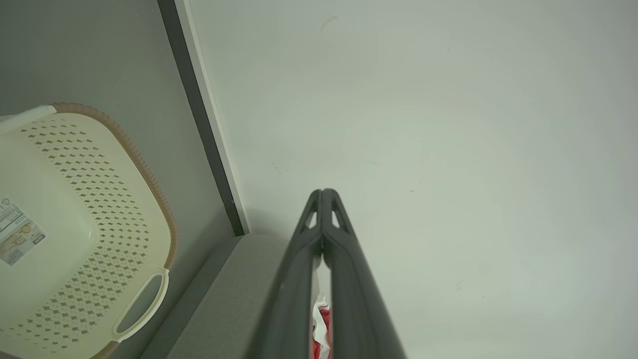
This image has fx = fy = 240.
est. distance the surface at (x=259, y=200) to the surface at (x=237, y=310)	26 centimeters
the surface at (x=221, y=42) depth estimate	46 centimeters
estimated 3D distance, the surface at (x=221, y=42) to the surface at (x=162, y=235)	37 centimeters
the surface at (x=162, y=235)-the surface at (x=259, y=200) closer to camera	the surface at (x=162, y=235)
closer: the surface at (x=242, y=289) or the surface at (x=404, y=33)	the surface at (x=404, y=33)
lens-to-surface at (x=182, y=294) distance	53 centimeters
